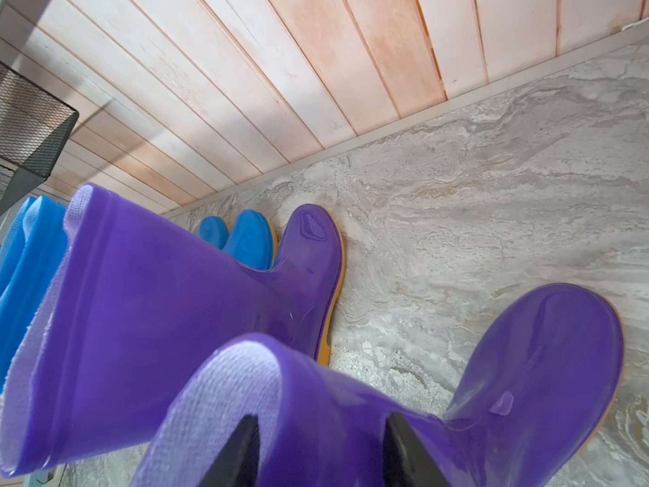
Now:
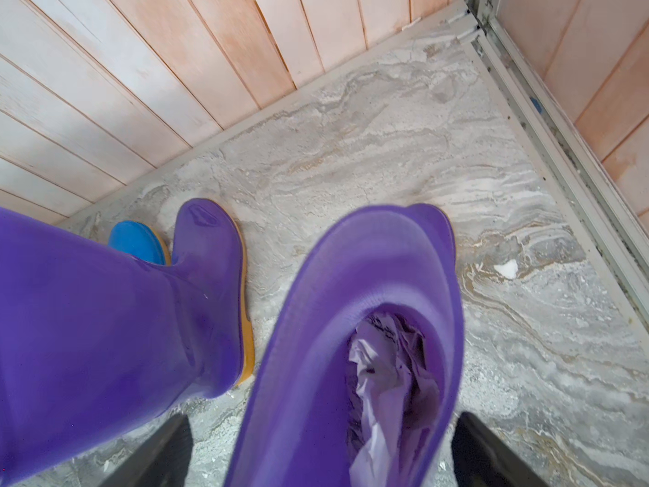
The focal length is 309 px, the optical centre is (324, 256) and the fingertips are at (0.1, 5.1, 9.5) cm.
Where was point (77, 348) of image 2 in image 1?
[150, 346]
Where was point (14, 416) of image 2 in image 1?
[76, 402]
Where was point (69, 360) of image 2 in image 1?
[139, 356]
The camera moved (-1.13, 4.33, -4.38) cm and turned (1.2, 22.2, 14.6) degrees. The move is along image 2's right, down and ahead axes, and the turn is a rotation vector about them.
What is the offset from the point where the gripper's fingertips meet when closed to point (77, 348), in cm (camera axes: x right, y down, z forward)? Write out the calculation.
Match in image 1: (150, 346)
Lens distortion: small
With the camera's turn undone = (150, 346) rotated by (-1.2, -22.2, -14.6) degrees = (-19, 464)
Disparity in y = 464 - 348 = 116 px
Pixels from centre = 464 - 256 = 208 px
Depth = (focal length · move down - pixels from centre · move ahead) / disparity = (309 · 4.33 - 208 · (-4.38)) / 116 = (1337.97 - (-911.04)) / 116 = 2249.01 / 116 = 19.4 cm
Right of the camera ≈ -15.5 cm
Down from the camera ≈ 5.4 cm
From the fingertips = (right, down, depth) - fingertips = (-15.5, 5.4, 19.4) - (0.1, 5.1, 9.5) = (-15.6, 0.3, 9.9) cm
Between the fingers? no
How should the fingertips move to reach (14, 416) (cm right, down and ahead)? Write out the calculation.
Match in image 1: (76, 402)
Lens distortion: small
With the camera's turn undone = (76, 402) rotated by (-1.2, -22.2, -14.6) degrees = (-147, 605)
Disparity in y = 605 - 416 = 189 px
Pixels from centre = 605 - 256 = 349 px
Depth = (focal length · move down - pixels from centre · move ahead) / disparity = (309 · 4.33 - 349 · (-4.38)) / 189 = (1337.97 - (-1528.62)) / 189 = 2866.59 / 189 = 15.2 cm
Right of the camera ≈ -15.3 cm
Down from the camera ≈ 7.4 cm
From the fingertips = (right, down, depth) - fingertips = (-15.3, 7.4, 15.2) - (0.1, 5.1, 9.5) = (-15.4, 2.3, 5.7) cm
Between the fingers? no
